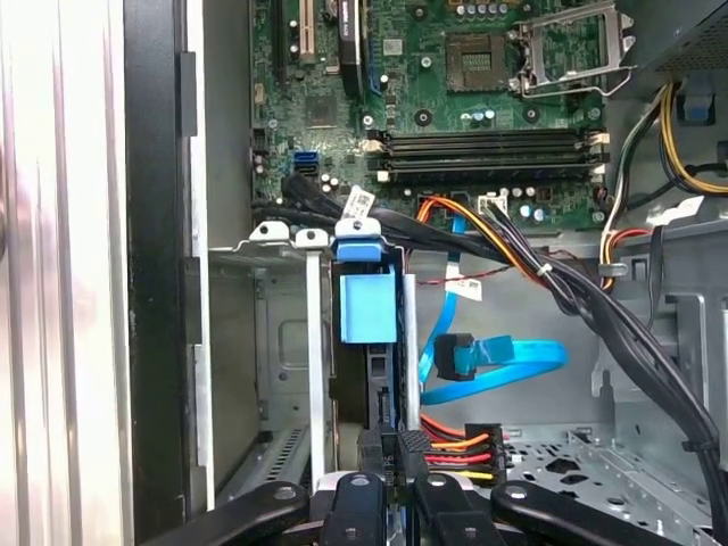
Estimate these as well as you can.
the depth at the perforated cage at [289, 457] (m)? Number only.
0.257
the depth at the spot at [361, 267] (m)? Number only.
0.175
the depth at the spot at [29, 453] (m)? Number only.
0.339
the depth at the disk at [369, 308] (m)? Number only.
0.172
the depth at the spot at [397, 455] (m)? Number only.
0.147
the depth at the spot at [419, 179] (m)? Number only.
0.298
